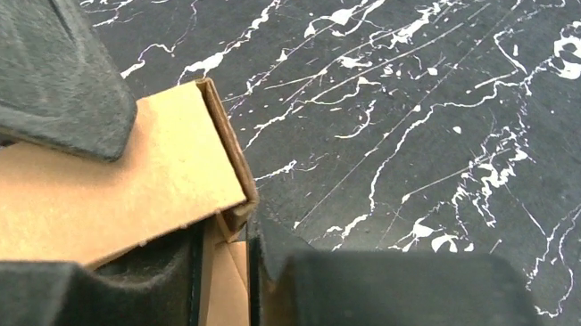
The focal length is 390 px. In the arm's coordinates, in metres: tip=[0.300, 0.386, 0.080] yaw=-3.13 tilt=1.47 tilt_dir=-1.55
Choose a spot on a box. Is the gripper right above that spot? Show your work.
Box: at (29, 204)
Going straight down, the gripper lands at: (241, 255)
Offset right in the image ≈ -0.031 m
Offset up in the image ≈ -0.035 m (measured parallel to the ground, though from here the point appears above the landing spot)
Image right, in the arm's axes = (cos(yaw), sin(yaw)) = (cos(-3.13), sin(-3.13)) = (-1.000, -0.012)
Image up, in the arm's axes = (-sin(yaw), cos(yaw)) = (0.012, -1.000)
Move = offset right * image right + offset up * image up = -0.031 * (-1.000, -0.012) + (-0.035) * (0.012, -1.000) = (0.031, 0.035) m
Target = tip + move = (0.300, 0.386) + (0.031, 0.035) = (0.331, 0.421) m
Length of the move = sqrt(0.031^2 + 0.035^2) = 0.047 m
Lined up (within 0.02 m)? 0.047 >= 0.02, so no
